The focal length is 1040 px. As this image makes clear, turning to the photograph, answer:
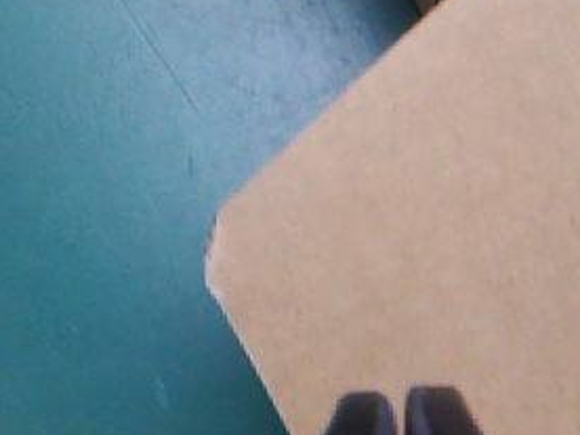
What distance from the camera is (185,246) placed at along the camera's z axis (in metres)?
0.323

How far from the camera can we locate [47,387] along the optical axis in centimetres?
31.9

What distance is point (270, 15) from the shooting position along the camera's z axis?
332 millimetres

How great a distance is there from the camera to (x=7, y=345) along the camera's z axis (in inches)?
12.64

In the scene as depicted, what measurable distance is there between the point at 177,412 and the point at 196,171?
2.89 inches

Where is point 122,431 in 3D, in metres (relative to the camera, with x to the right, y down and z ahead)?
(-0.049, 0.063, 0.316)

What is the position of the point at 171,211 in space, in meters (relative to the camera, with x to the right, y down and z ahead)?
(-0.036, -0.002, 0.325)

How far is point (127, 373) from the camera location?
31.9 centimetres

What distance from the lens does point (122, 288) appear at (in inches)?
12.68

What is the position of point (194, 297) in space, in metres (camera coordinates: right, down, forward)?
(-0.029, 0.024, 0.321)

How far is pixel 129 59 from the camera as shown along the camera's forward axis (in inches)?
13.07

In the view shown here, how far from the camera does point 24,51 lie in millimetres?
334

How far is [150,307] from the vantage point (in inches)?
12.64
